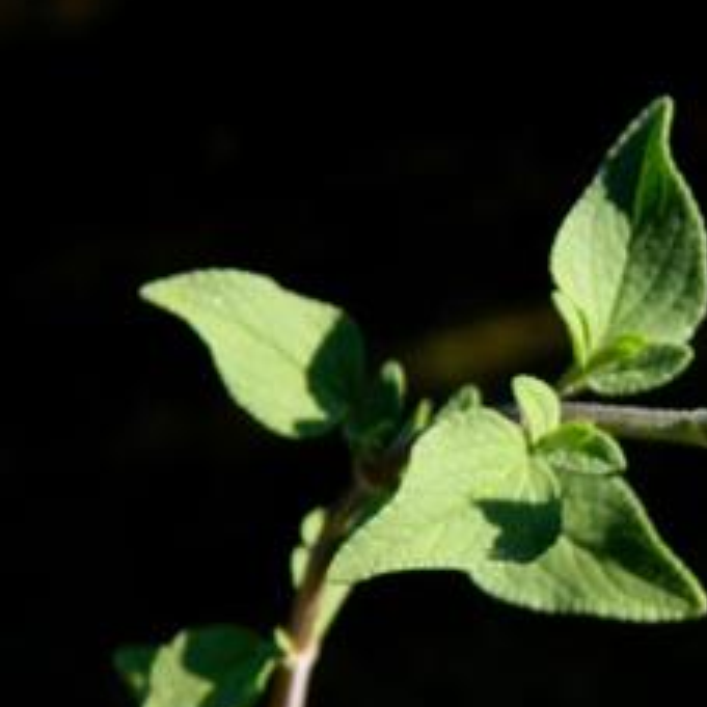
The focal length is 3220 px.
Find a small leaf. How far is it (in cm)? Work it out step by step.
Position in the image: (633, 266)
Endpoints: (621, 393), (655, 101)
Span in pixels = sqrt((655 - 621)^2 + (393 - 101)^2) = 294 px
Actual span ≈ 2.4 cm
Distance from the camera = focal length * actual span / span in pixels = 3220 * 2.4 / 294 = 26.3 cm
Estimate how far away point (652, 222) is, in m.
0.262
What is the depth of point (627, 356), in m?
0.258
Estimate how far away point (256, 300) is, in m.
0.263
